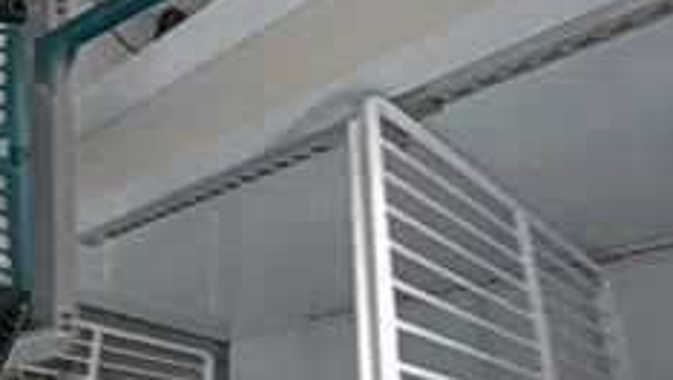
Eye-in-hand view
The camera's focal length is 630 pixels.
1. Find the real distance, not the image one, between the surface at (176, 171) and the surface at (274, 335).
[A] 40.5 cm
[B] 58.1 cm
[A]
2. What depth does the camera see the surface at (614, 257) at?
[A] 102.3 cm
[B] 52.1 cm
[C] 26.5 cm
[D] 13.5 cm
[B]
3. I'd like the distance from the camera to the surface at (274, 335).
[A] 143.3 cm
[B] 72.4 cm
[B]
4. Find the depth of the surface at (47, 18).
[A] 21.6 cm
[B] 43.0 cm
[A]
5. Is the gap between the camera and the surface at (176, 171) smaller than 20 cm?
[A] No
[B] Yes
[A]
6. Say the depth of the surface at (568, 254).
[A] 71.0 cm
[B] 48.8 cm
[B]
